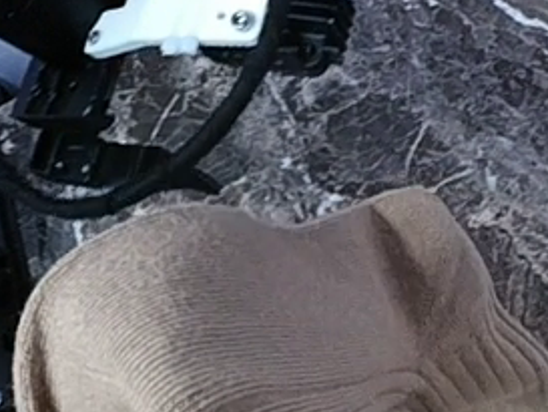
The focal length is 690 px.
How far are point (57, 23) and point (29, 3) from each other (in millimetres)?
15

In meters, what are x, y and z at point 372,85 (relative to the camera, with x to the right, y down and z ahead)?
(0.068, -0.081, 0.463)

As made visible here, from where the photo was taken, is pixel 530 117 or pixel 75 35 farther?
pixel 530 117

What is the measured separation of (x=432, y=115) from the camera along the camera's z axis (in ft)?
1.45

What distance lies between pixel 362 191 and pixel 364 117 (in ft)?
0.18

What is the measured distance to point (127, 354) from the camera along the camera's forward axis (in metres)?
0.09

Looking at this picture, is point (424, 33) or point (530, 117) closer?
point (530, 117)

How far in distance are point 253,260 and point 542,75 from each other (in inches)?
14.88

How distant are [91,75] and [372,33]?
0.28 meters

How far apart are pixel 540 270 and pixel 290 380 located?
31.4cm

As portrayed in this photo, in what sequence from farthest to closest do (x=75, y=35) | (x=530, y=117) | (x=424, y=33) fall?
1. (x=424, y=33)
2. (x=530, y=117)
3. (x=75, y=35)

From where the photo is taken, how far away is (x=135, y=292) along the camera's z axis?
10.0 cm

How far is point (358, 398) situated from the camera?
11.2cm

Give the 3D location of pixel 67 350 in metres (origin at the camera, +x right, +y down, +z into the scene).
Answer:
(-0.031, 0.023, 0.103)

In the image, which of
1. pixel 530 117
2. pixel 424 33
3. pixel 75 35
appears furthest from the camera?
pixel 424 33

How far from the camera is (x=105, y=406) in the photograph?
96 millimetres

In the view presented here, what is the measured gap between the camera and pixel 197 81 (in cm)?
50.4

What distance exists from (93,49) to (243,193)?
207 millimetres

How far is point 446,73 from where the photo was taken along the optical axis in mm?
451

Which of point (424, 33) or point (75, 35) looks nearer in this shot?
point (75, 35)

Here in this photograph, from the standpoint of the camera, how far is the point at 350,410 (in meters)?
0.11

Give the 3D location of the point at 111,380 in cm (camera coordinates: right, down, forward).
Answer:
(-2.2, 2.5, 9.5)

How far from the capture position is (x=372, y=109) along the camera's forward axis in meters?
0.45
